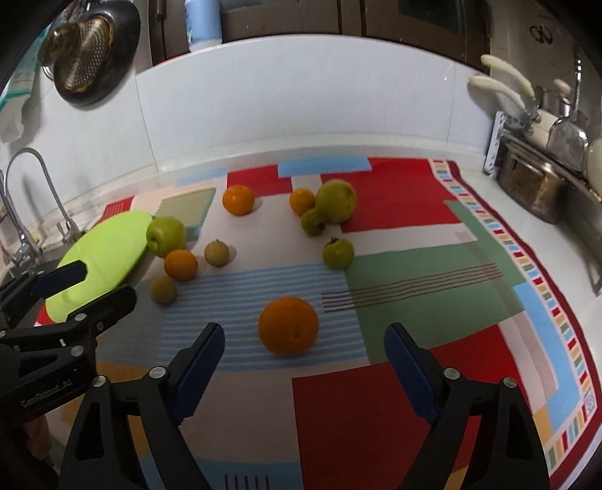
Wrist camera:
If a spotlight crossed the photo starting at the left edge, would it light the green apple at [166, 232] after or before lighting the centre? before
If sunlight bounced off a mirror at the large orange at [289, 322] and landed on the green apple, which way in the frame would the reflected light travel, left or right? left
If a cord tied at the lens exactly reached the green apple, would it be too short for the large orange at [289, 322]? no
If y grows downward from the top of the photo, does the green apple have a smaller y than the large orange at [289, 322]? yes
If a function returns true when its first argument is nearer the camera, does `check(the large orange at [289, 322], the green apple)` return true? yes
